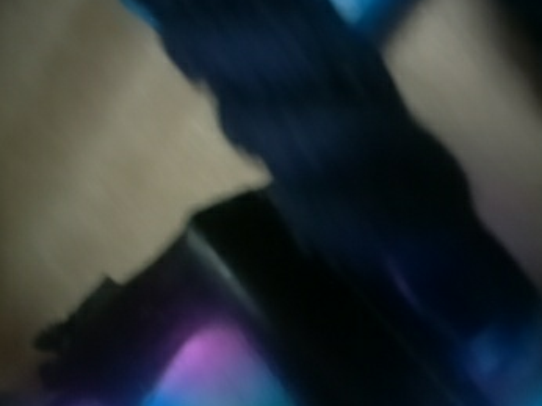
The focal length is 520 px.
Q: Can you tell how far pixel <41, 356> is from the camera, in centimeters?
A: 8.4 centimeters
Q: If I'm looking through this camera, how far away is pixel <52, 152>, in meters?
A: 0.082 meters
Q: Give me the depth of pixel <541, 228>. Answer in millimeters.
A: 67 millimeters
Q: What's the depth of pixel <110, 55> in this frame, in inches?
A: 3.1 inches
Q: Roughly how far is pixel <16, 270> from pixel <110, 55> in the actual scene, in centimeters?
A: 3.7 centimeters
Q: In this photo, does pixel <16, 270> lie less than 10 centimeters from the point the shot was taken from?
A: yes
